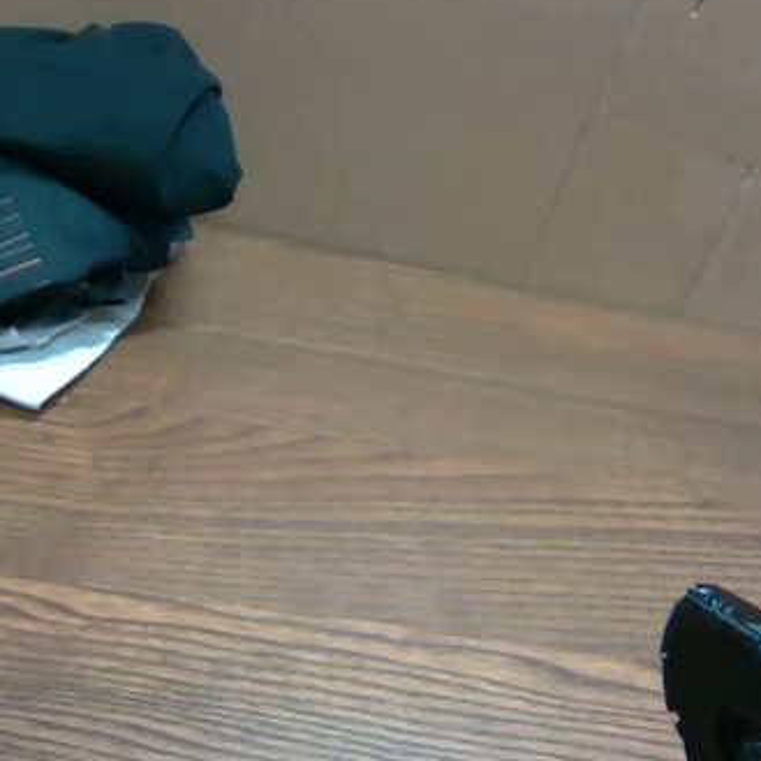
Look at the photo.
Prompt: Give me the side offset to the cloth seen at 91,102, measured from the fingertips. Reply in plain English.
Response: Probably 0.115 m left.

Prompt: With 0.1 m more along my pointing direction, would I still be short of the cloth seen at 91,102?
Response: Yes.

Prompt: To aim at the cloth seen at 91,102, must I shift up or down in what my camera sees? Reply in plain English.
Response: Shift up.

